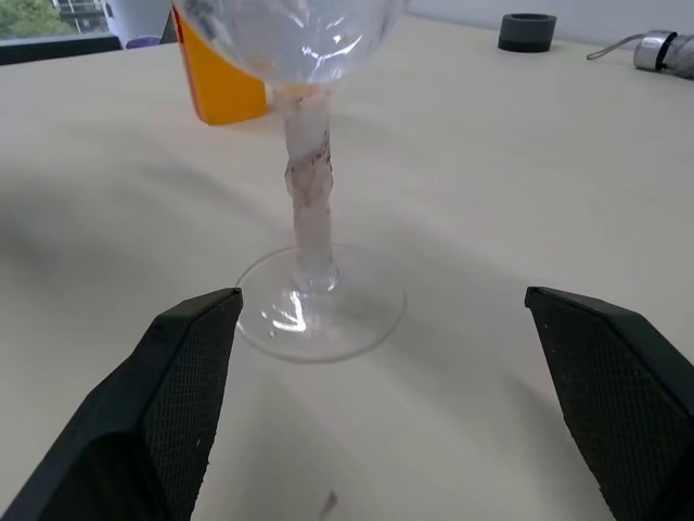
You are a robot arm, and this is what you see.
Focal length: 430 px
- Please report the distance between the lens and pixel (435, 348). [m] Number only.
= 0.150
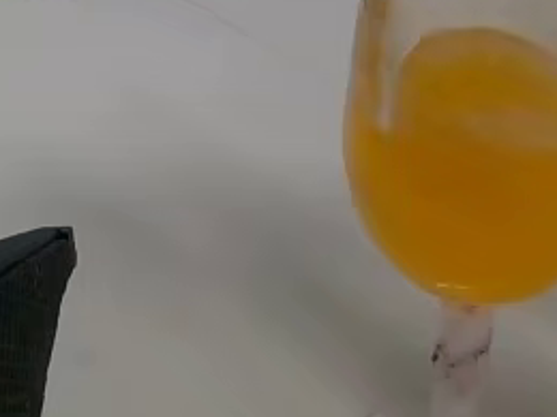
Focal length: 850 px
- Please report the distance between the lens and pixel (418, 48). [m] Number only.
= 0.181
